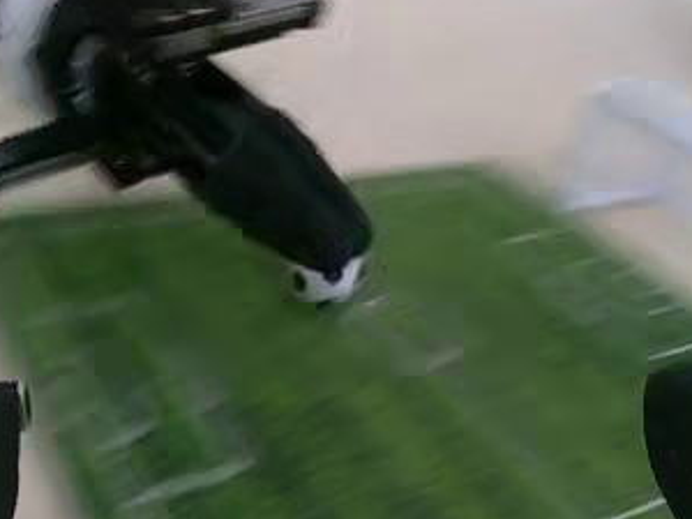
(1) Estimate the real-world distance between the point at (x=222, y=310) and the point at (x=49, y=356).
A) 105 mm B) 57 mm
Solution: B) 57 mm
(2) Is the point at (x=49, y=356) out past 100 mm from the camera?
A) No B) Yes
Solution: B) Yes
(3) Is the point at (x=213, y=418) nearer the camera than the point at (x=222, y=310), or is it the reverse?
A) the point at (x=213, y=418) B) the point at (x=222, y=310)
Solution: A) the point at (x=213, y=418)
(4) Range to the point at (x=312, y=241)?
A) 129 mm B) 35 mm C) 67 mm D) 249 mm
Solution: D) 249 mm
(5) How far is the point at (x=47, y=319) from where the picture was taken?
A) 177 mm B) 263 mm
Solution: B) 263 mm
(6) How far away from the viewer does the point at (x=241, y=111) sit?
A) 259 mm B) 417 mm
Solution: A) 259 mm
